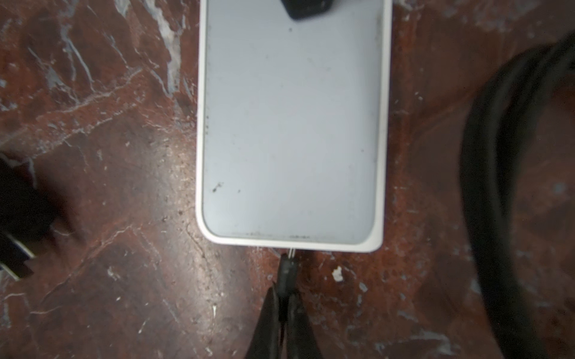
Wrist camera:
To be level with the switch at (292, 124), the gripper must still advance 2 centimetres.
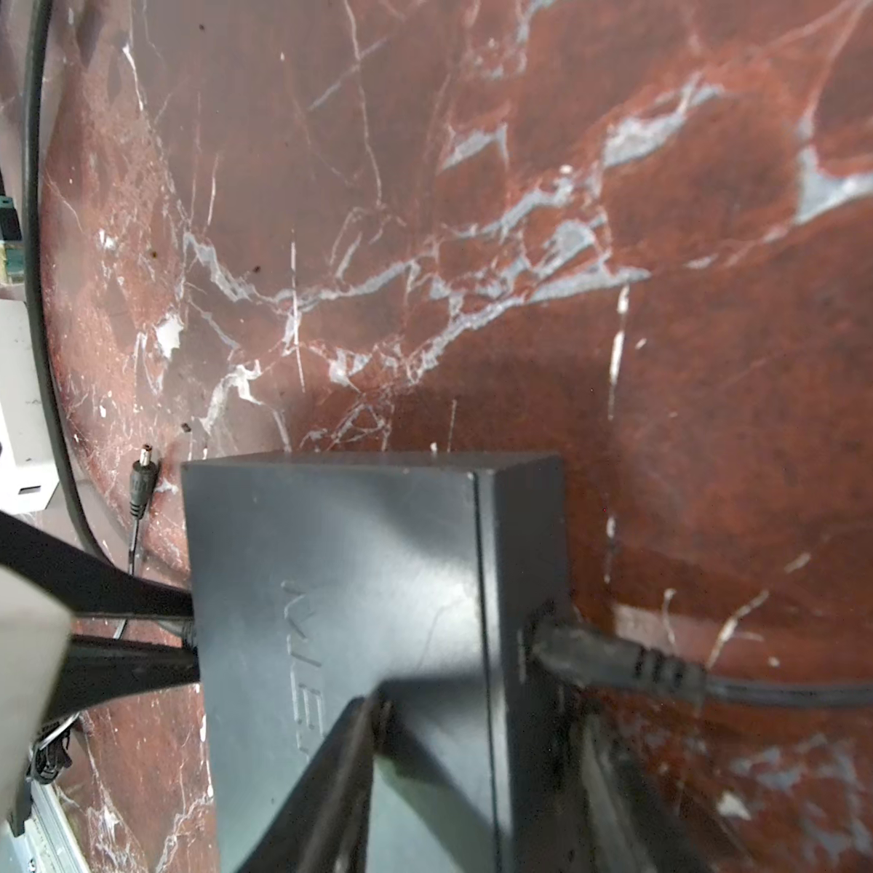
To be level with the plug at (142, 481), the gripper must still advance 11 centimetres.
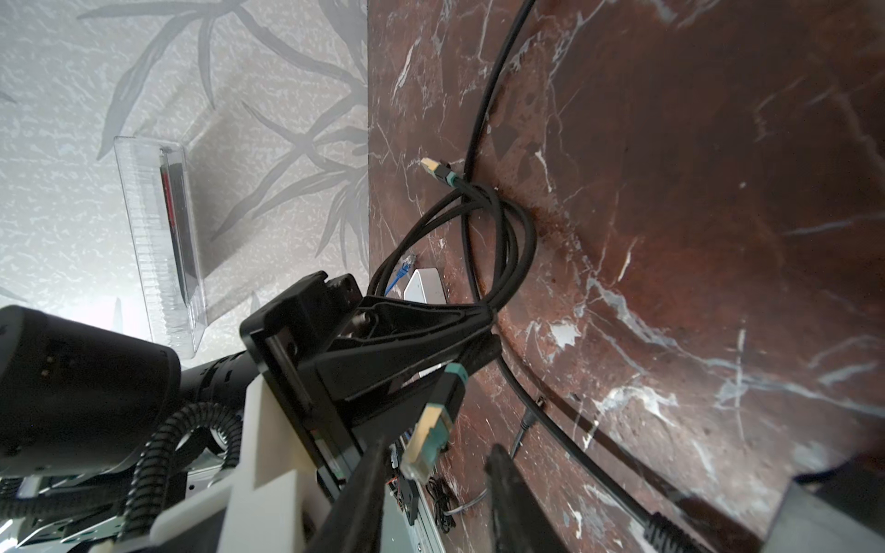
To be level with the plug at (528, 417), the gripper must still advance 8 centimetres.
